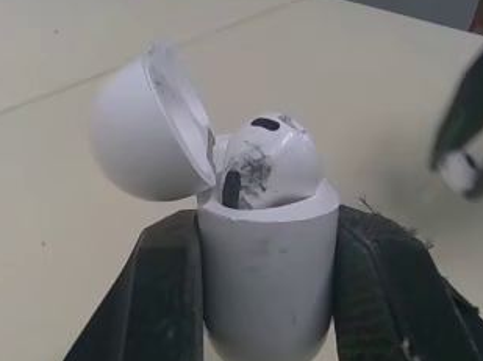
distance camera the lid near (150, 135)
8 centimetres from the camera.

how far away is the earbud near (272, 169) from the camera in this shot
I'd estimate 8 centimetres.

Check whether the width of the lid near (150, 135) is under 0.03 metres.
Yes.

